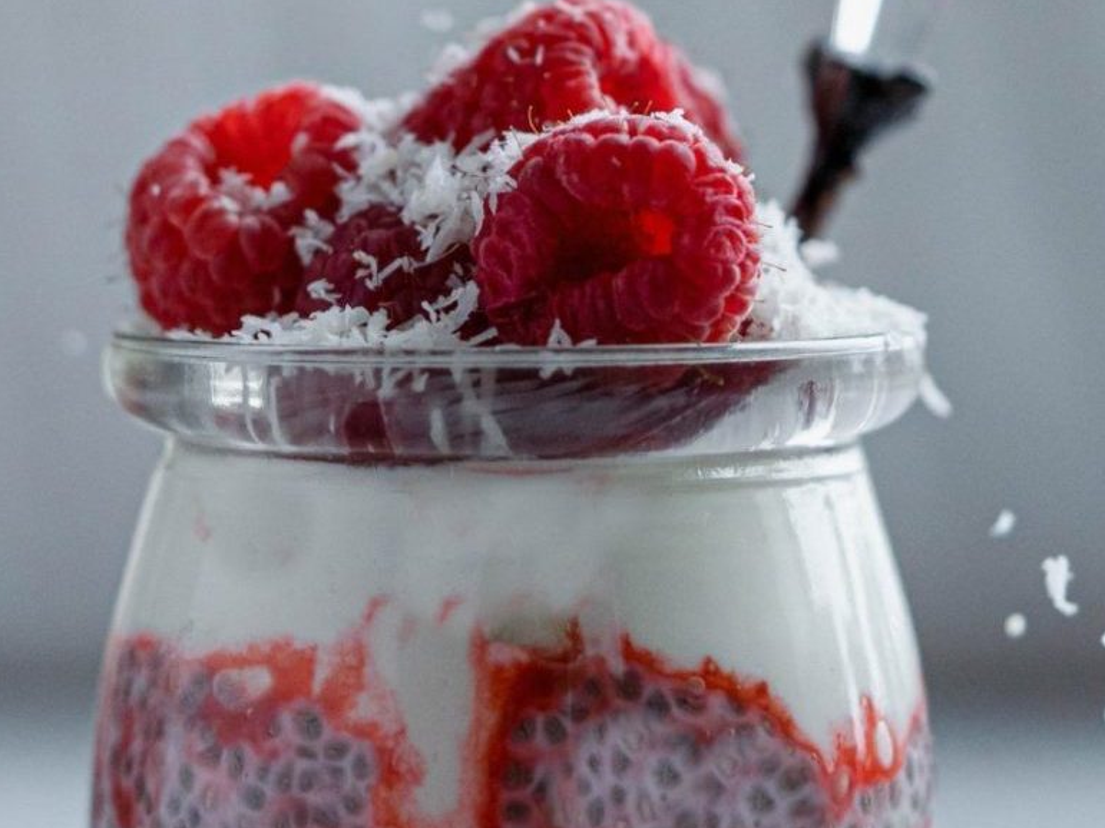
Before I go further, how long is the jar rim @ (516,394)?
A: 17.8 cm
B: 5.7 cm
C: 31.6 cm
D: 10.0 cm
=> B
